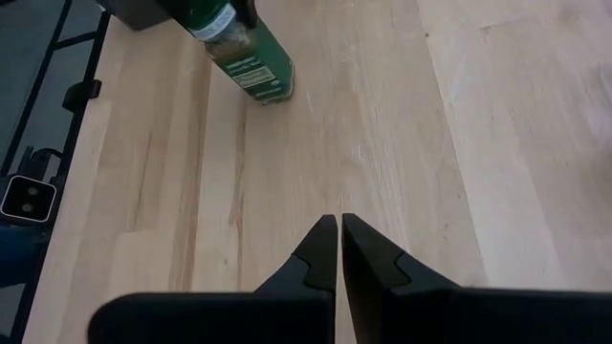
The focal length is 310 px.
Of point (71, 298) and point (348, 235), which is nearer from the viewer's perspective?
point (348, 235)

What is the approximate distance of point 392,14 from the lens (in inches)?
12.46

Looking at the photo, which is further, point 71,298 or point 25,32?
point 25,32

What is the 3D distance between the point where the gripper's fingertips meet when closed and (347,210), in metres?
0.15

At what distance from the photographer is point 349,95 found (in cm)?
29.6

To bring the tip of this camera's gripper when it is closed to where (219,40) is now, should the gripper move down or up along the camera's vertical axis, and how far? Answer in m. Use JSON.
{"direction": "up", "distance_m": 0.121}

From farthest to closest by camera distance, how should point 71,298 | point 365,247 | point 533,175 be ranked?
point 71,298 > point 533,175 > point 365,247

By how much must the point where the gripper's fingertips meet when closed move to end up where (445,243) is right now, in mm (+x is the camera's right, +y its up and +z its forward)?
(92, -34, 118)

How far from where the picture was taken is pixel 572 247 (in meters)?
0.20

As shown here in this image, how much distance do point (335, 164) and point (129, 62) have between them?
1.073 ft

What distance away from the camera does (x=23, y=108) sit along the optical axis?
190.0 cm

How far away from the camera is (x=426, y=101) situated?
0.889 feet

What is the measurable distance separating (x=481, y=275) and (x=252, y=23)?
0.26 m

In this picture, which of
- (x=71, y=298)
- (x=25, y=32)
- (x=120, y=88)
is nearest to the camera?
(x=71, y=298)

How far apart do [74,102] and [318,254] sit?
47.4 centimetres

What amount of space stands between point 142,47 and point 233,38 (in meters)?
0.25

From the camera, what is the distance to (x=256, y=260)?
0.26 metres

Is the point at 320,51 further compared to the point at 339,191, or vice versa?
the point at 320,51

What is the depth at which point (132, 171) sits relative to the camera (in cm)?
33.8

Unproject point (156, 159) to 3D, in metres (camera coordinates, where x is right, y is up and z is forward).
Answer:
(-0.163, 0.015, 0.335)

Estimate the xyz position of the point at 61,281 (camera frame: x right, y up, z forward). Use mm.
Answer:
(-249, -111, 311)

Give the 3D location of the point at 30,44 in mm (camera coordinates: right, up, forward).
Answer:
(-1947, 905, 2157)

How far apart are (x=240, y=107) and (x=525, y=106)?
0.852ft

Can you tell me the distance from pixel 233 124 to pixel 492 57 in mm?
251

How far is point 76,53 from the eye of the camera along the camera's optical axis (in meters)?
1.97

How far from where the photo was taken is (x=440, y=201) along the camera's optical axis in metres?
0.24

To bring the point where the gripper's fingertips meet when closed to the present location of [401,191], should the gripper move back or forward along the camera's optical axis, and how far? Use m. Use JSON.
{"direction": "forward", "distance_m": 0.140}
